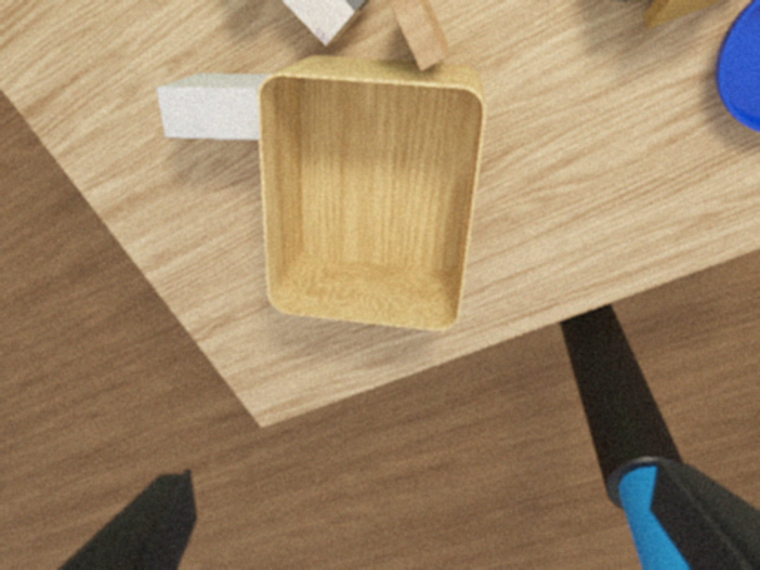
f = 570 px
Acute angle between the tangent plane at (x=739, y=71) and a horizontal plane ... 0 deg
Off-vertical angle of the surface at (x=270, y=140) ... 0 deg
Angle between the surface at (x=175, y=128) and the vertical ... 89 deg
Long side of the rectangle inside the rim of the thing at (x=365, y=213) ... 7.4 inches
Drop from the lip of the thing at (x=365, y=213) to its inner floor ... 4.3 inches
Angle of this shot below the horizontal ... 61 deg
